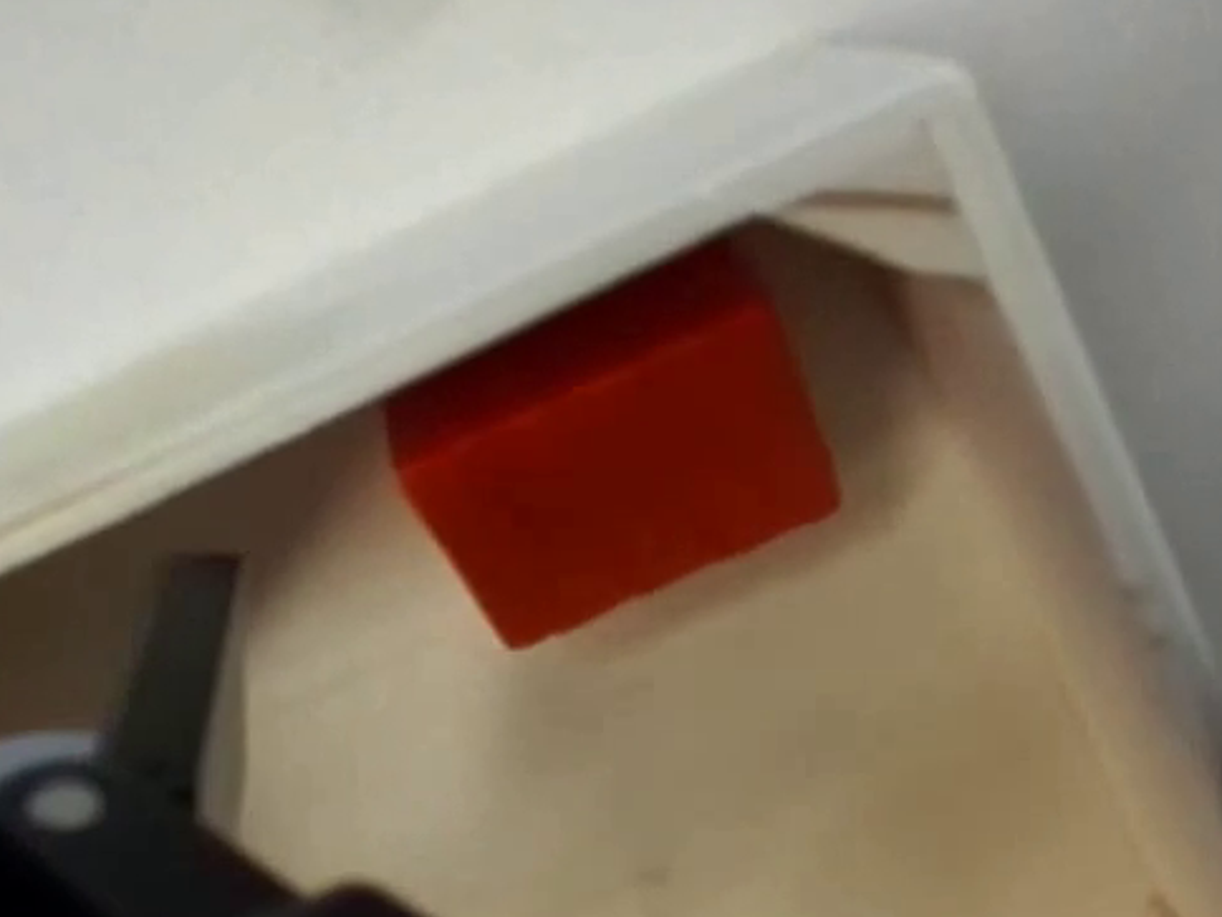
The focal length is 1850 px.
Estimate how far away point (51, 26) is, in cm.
21.0
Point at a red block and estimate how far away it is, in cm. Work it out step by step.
Position in the image: (612, 453)
Edge pixels: (430, 529), (794, 368)
Size in the image = sqrt((794 - 430)^2 + (529 - 368)^2) = 398 px
Physical size: about 3.9 cm
Depth = focal length * physical size / size in the image = 1850 * 3.9 / 398 = 18.1 cm
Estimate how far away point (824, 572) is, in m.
0.22
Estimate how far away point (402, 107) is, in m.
0.21
